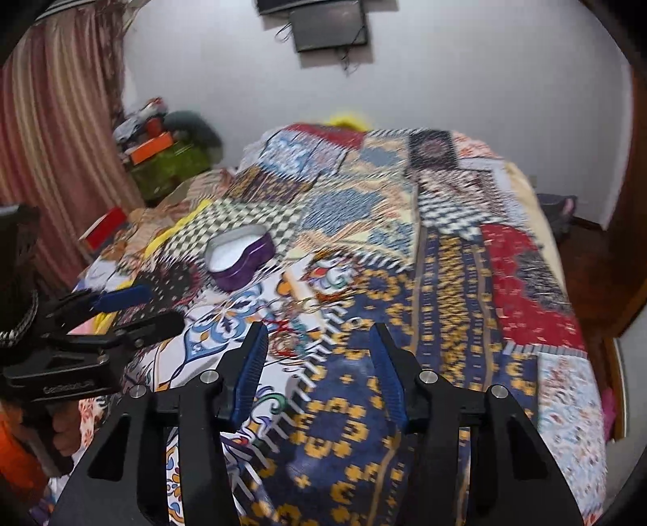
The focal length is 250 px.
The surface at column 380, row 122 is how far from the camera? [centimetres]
120.0 centimetres or so.
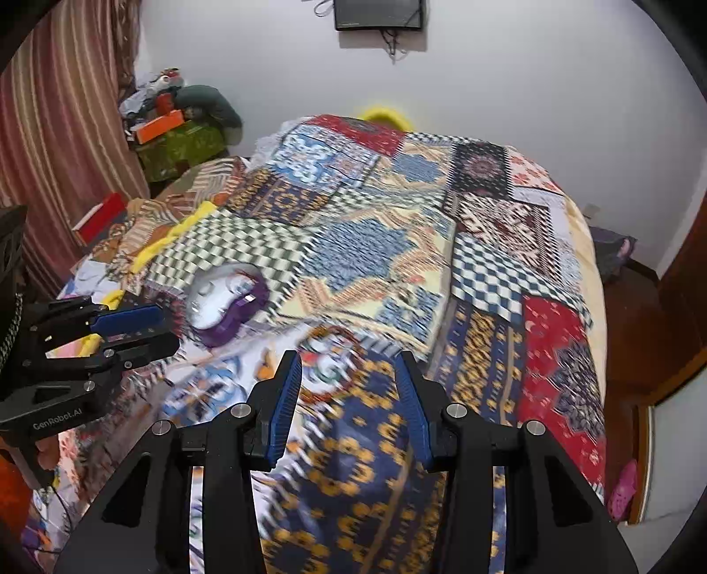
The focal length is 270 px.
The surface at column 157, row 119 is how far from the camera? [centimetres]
97.0 centimetres or so.
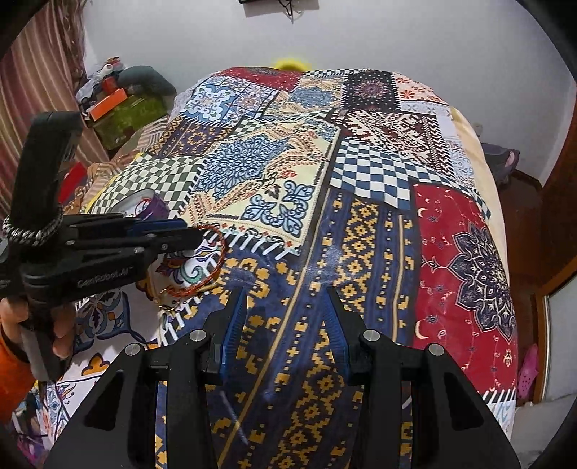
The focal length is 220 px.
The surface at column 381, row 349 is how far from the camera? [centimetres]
6.8 centimetres or so.
